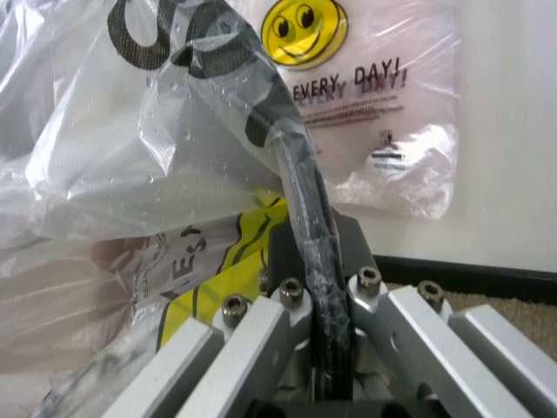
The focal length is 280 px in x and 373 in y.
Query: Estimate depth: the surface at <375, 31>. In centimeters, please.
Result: 29.2
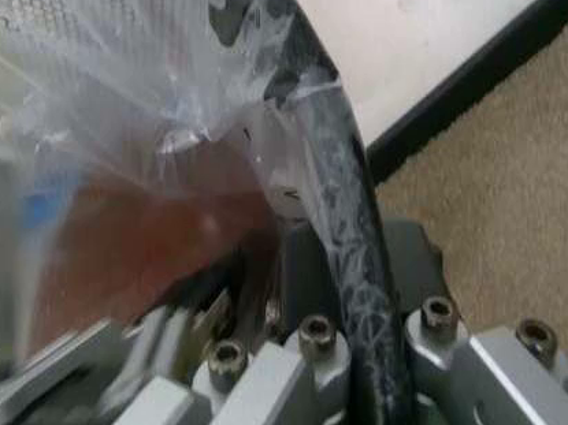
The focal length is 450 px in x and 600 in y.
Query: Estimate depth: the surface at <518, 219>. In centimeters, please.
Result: 45.6
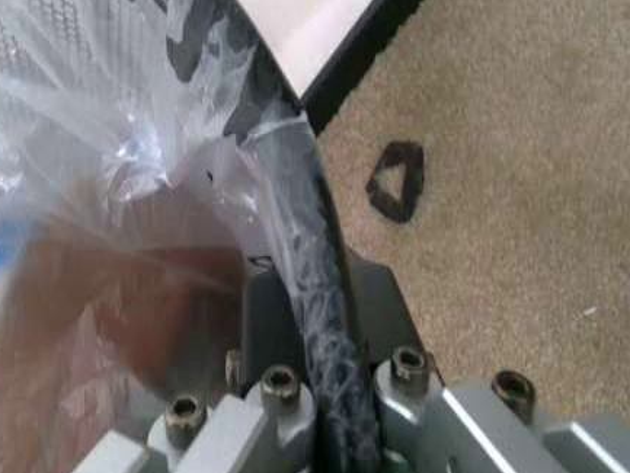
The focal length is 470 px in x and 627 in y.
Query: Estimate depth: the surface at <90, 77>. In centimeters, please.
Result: 13.9
